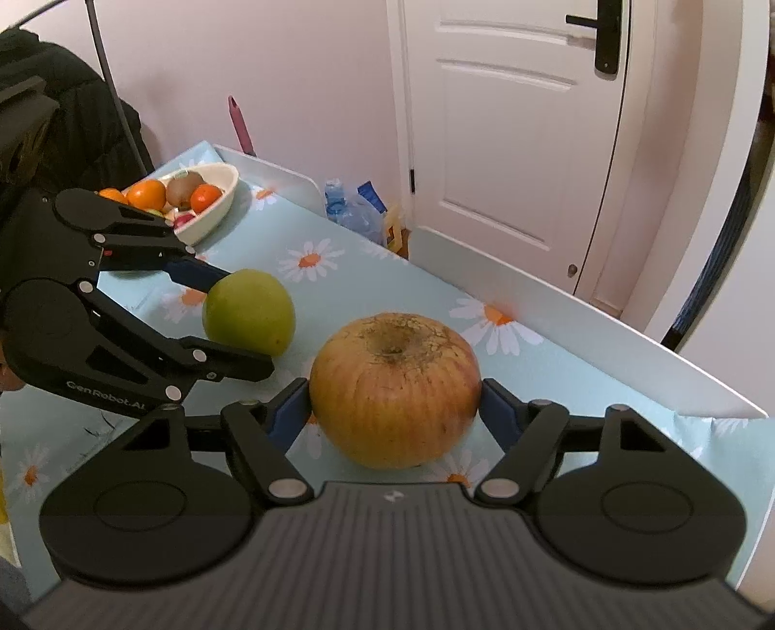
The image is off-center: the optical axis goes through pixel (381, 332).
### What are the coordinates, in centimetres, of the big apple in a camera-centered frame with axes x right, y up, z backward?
(0.1, -2.9, -11.2)

